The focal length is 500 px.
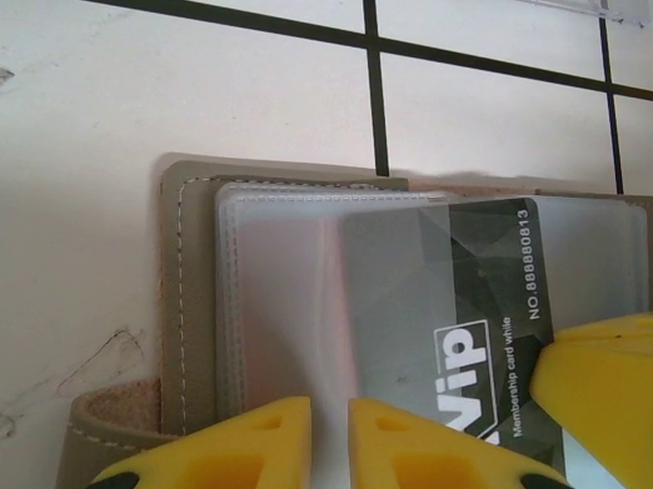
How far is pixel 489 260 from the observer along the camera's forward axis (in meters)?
0.118

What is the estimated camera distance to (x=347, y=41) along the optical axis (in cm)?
12.0

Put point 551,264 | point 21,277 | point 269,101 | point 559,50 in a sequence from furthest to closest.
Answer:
1. point 559,50
2. point 551,264
3. point 269,101
4. point 21,277

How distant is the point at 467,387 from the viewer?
4.49 inches

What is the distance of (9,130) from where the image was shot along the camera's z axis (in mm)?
84

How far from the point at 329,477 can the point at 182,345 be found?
0.040m

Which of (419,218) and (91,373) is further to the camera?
(419,218)

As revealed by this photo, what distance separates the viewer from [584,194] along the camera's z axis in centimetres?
14.5

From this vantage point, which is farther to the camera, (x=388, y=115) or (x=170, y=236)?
(x=388, y=115)

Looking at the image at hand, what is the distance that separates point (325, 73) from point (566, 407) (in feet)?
0.314

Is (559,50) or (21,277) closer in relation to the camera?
(21,277)

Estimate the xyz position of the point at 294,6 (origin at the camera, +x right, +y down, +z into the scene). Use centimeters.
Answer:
(-0.7, -5.5, 11.3)

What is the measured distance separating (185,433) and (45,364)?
0.090ft

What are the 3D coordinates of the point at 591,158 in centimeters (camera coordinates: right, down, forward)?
(8.7, -2.9, 16.3)

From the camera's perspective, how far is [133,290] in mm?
92

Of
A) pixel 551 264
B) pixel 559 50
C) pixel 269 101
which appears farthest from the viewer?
pixel 559 50

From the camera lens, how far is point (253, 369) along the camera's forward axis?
0.308 feet

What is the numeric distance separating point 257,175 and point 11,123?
0.146 ft

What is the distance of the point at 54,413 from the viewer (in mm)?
85

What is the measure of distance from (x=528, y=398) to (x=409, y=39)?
9.6 centimetres

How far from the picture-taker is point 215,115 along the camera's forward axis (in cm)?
10.3

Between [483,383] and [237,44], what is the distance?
0.095m

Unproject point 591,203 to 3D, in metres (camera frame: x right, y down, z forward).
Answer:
(0.076, -0.012, 0.141)
